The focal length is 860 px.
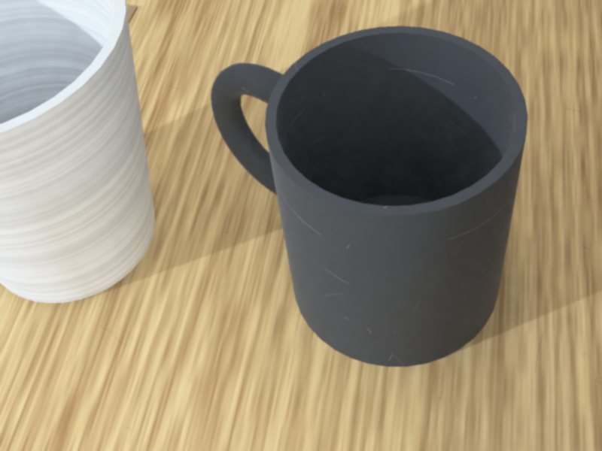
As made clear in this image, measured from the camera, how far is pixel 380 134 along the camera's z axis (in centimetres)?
28.5

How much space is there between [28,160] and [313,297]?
92mm

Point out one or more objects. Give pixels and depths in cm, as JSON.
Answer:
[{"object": "mug", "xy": [387, 151], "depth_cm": 29.2}]

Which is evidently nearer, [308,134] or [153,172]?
[308,134]

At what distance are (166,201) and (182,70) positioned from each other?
7.1cm

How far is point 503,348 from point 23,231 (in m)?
0.152

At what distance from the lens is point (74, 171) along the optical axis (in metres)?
0.244

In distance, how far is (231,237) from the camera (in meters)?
0.311

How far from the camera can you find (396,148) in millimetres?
291

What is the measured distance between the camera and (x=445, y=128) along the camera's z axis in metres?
0.275

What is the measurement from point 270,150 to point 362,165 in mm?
73

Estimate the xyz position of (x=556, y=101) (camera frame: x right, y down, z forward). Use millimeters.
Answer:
(100, -48, 337)

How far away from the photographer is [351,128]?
28.0cm

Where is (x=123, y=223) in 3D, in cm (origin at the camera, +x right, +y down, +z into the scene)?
(-5.8, -0.1, 28.2)

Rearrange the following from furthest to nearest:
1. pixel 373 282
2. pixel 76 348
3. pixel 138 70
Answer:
pixel 138 70
pixel 76 348
pixel 373 282

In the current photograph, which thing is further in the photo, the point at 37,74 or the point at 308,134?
the point at 37,74

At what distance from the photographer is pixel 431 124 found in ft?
0.910

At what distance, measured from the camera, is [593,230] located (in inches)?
11.77
